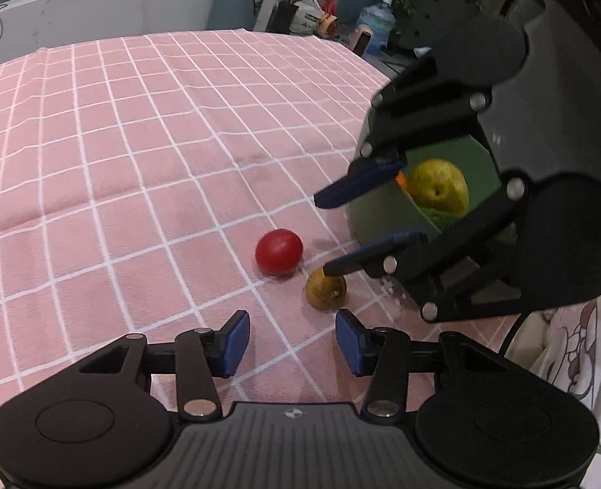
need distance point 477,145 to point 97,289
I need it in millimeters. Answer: 351 mm
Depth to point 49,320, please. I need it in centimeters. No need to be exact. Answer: 13 cm
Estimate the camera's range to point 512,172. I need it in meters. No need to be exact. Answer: 0.09 m
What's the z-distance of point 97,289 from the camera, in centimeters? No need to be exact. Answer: 15 cm
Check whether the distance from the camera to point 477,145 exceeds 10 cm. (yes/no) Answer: Yes
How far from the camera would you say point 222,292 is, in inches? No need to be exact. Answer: 7 in
